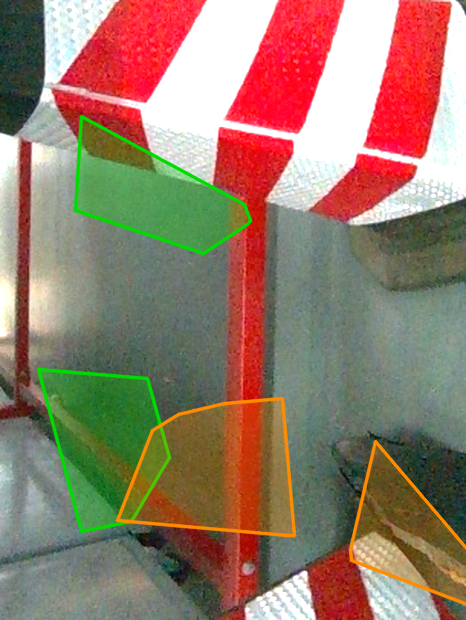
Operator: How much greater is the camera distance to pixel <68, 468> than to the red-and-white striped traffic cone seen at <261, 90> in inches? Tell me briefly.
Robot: Depth difference is 46.8 inches.
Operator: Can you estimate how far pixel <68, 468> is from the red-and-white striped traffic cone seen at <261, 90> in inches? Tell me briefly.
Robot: Just about 55.1 inches.
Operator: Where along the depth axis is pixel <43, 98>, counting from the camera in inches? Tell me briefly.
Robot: Roughly 16.4 inches.
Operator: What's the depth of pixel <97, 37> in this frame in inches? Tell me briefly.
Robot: About 16.7 inches.
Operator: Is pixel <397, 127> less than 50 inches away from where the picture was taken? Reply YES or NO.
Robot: YES
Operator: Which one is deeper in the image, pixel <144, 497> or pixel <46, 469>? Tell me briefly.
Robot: Pixel <46, 469>, it's more distant.
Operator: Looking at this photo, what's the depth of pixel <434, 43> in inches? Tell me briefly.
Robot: It's 22.1 inches away.
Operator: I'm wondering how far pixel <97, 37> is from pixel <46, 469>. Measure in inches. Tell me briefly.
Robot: They're about 55.8 inches apart.
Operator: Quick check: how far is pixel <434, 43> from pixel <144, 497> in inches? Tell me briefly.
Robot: approx 36.7 inches
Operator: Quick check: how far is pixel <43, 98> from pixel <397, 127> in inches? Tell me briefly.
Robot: ~11.9 inches
